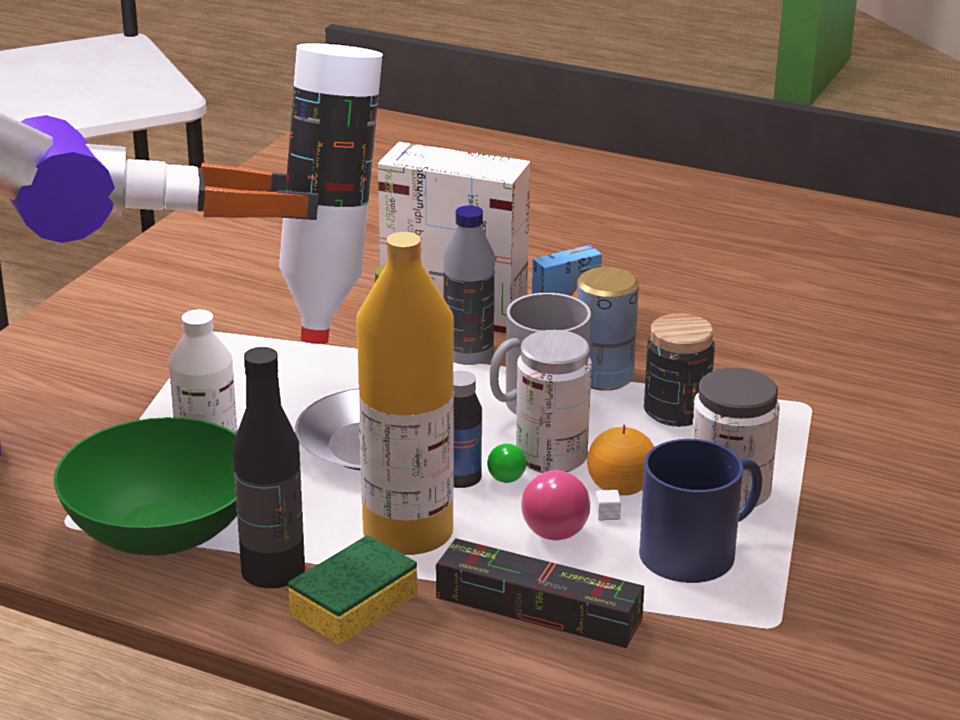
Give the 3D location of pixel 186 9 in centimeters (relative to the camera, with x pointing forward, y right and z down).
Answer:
(509.1, -80.1, -95.6)

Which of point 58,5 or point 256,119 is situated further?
point 58,5

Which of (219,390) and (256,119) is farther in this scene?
(256,119)

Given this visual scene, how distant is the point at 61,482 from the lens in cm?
177.1

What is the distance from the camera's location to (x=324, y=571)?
1.68 m

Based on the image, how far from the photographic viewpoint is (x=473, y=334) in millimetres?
2065

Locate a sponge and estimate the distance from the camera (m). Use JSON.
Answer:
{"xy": [353, 589], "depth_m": 1.658}

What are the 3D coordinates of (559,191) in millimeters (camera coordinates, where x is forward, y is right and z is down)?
(2492, 106, -225)

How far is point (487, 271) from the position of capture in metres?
2.04

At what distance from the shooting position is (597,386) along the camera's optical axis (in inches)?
79.99

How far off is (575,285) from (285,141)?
25.48 inches

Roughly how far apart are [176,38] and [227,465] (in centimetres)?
324.6

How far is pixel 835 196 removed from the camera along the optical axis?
2.48 m

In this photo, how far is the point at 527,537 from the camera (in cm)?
179.6

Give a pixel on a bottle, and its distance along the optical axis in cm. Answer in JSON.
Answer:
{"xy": [467, 431], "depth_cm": 183.7}

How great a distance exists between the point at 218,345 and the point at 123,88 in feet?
5.26

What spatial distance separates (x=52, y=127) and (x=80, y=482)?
372mm

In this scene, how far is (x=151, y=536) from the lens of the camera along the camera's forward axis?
169.7 cm

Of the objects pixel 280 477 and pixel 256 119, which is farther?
pixel 256 119
